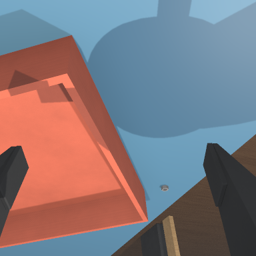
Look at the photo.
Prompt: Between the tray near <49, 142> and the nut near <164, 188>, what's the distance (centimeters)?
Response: roughly 18.8 cm

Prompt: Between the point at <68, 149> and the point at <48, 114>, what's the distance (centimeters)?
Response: roughly 6.0 cm

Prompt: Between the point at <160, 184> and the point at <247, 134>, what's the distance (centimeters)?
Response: roughly 14.6 cm

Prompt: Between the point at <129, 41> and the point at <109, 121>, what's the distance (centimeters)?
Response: roughly 8.7 cm

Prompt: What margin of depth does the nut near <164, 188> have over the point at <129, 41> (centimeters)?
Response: Roughly 18.0 cm farther from the camera.

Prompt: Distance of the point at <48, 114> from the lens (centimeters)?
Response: The camera is 26.3 cm from the point at <48, 114>.

